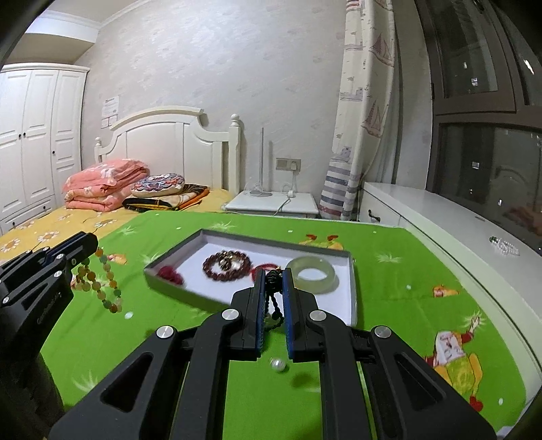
* **the spot at pixel (422, 245) z distance from camera:** 42.6 centimetres
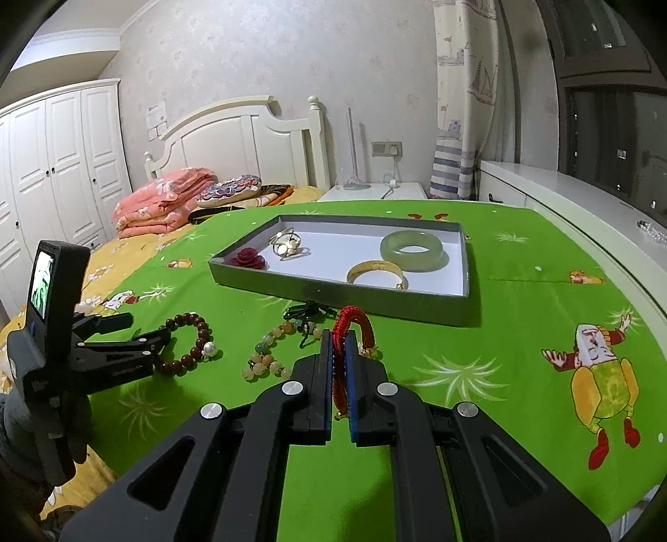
* **the spot at pixel (423, 151) z distance from camera:** 128.2 centimetres
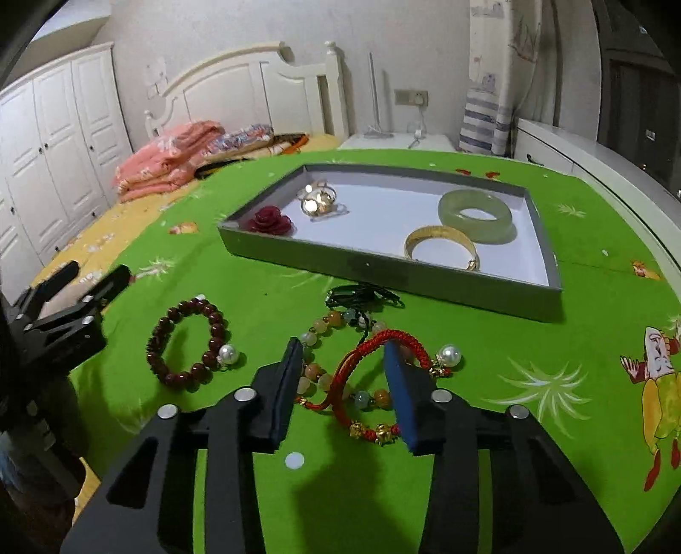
* **the spot at pixel (435, 182) z distance from camera:** 28.1 centimetres
